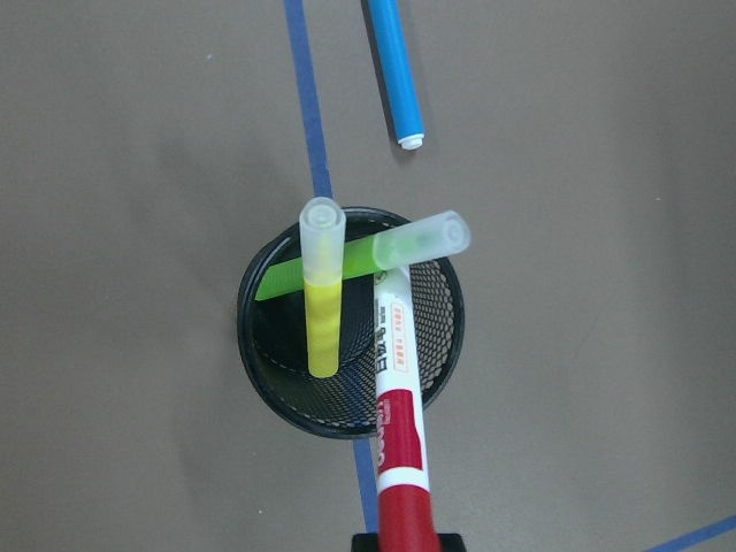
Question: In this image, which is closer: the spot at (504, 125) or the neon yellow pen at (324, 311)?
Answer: neon yellow pen at (324, 311)

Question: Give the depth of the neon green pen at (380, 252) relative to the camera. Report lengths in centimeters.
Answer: 19.7

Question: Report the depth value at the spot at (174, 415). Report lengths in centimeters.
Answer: 28.1

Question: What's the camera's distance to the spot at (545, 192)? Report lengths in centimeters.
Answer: 33.6

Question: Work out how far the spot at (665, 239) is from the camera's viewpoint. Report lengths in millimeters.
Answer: 363

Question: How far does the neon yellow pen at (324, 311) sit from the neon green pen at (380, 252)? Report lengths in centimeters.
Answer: 3.4

